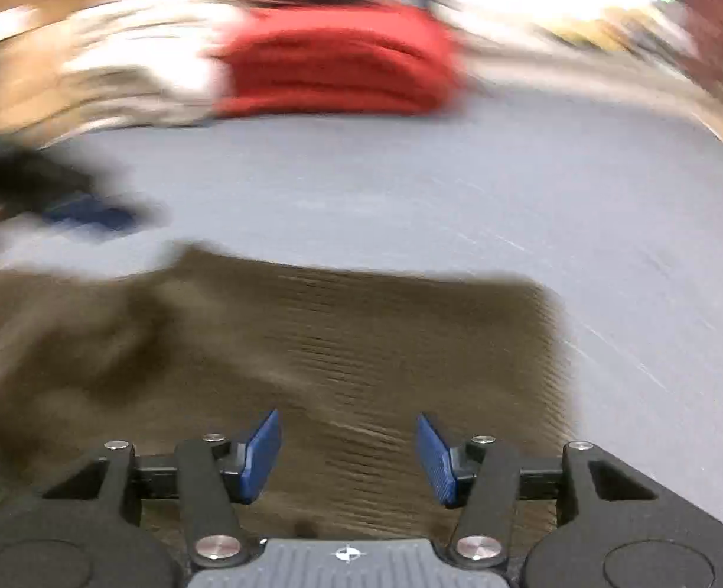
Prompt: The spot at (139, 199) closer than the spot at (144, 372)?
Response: Nope

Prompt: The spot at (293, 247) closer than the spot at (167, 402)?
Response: Nope

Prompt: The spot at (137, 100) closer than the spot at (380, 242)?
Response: Nope

